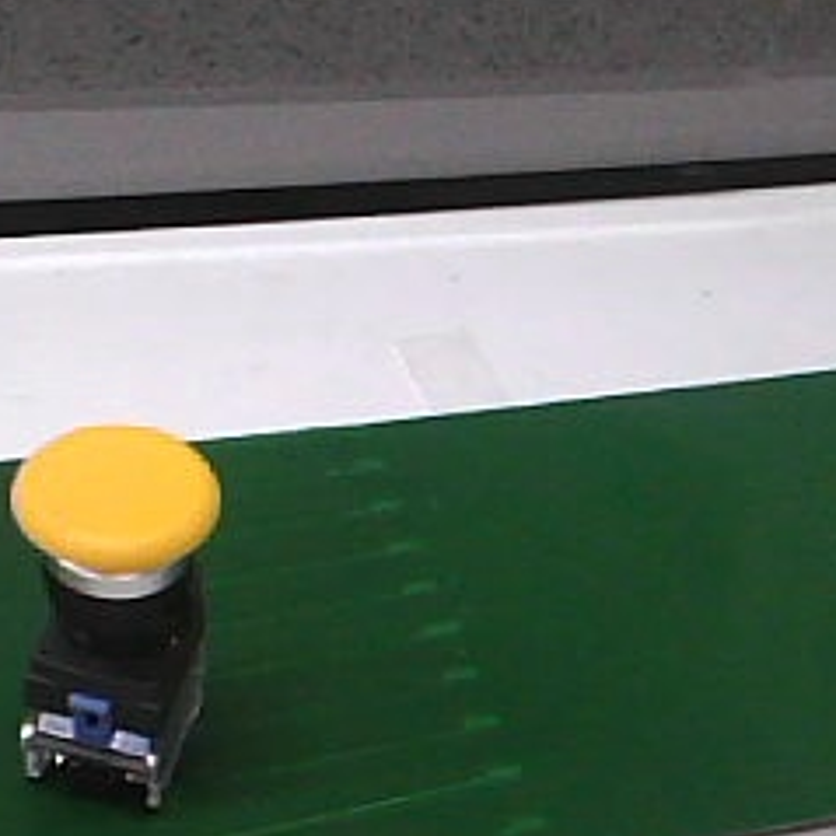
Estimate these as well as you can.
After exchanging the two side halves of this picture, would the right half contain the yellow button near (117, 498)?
Yes

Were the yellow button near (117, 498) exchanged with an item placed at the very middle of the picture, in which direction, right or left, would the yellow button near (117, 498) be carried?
Right

